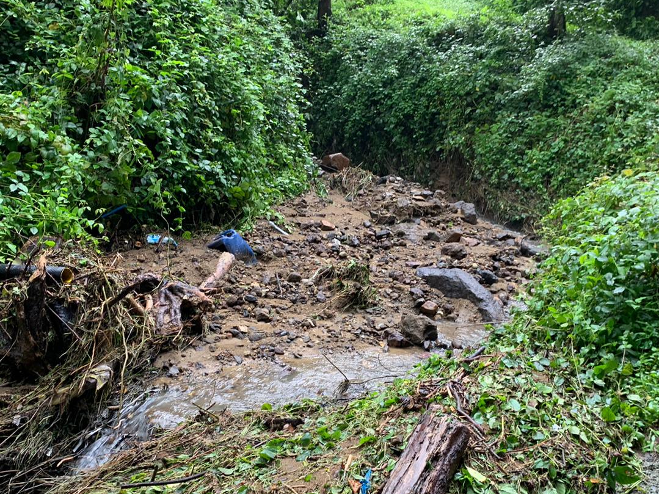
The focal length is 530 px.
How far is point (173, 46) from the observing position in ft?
23.7

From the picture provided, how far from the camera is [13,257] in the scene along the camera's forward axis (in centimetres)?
435

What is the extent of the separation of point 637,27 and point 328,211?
340 inches

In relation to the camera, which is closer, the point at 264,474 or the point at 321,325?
the point at 264,474

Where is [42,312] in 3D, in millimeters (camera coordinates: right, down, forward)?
(-2289, 520, 3975)

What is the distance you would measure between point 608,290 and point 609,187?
207cm

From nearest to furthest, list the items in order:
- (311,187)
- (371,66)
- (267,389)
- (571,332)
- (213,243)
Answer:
1. (571,332)
2. (267,389)
3. (213,243)
4. (311,187)
5. (371,66)

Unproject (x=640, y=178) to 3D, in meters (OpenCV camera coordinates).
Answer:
(3.43, -0.74, 6.25)

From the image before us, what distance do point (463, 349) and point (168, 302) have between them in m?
2.89

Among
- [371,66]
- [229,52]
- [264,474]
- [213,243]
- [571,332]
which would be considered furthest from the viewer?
[371,66]

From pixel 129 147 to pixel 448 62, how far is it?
8462mm

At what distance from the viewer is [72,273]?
421 centimetres

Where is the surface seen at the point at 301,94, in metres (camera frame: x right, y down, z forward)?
(-0.63, -3.18, 11.34)

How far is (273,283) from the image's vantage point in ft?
21.0

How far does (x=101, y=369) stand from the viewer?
4.02m

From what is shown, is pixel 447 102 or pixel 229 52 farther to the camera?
pixel 447 102

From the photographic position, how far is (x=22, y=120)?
5.31 metres

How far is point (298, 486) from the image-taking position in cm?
274

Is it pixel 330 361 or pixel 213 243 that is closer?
pixel 330 361

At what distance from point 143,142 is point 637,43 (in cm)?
929

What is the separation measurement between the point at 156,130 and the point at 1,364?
363 cm

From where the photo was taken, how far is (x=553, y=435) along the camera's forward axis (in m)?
2.78

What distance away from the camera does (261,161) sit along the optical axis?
8.56 meters
